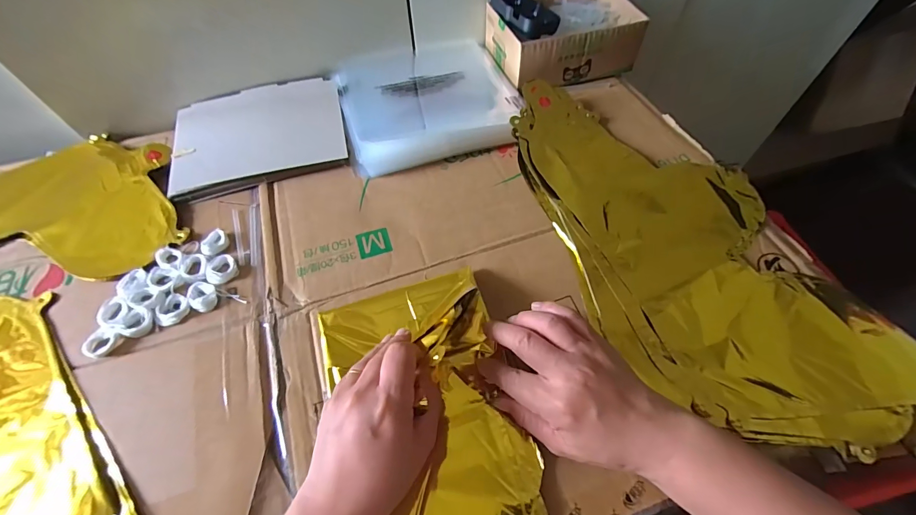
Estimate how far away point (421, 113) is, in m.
0.501
